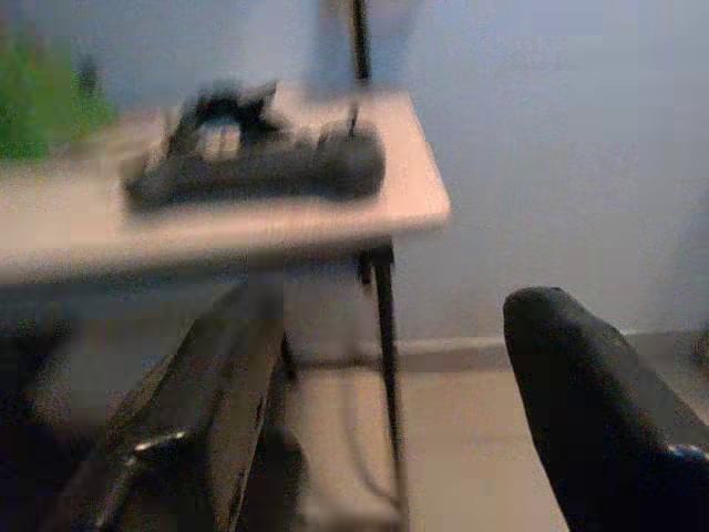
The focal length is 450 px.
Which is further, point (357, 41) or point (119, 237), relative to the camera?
point (357, 41)

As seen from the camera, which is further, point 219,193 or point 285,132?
point 285,132

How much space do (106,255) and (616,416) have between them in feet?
1.128

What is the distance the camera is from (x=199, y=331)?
0.237 feet

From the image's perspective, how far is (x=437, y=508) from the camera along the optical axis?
859 mm

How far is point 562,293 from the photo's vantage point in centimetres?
8.7

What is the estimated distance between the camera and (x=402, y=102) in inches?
20.54

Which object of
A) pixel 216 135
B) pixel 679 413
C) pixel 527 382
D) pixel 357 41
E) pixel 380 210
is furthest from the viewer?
pixel 357 41

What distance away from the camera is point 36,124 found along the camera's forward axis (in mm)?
486

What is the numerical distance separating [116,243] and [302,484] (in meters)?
0.713

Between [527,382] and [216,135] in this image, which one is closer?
[527,382]

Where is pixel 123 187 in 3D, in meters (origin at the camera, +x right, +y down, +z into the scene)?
(-0.183, -0.060, 0.350)

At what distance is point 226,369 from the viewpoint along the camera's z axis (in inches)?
2.59

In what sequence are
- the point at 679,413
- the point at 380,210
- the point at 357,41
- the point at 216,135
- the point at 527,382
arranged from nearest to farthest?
the point at 679,413
the point at 527,382
the point at 380,210
the point at 216,135
the point at 357,41

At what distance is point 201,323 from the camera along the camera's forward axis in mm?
75

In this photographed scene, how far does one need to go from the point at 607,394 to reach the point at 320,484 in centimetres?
92.3

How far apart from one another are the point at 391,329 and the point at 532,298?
52.1 centimetres

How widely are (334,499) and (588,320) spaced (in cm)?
89.8

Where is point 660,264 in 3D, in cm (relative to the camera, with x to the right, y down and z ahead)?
(62.2, -0.1, 92.4)

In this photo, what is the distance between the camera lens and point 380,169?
335mm

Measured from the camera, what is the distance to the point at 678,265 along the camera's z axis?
3.044 ft

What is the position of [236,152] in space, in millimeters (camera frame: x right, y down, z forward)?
(-97, -89, 359)

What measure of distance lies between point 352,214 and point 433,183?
74 mm
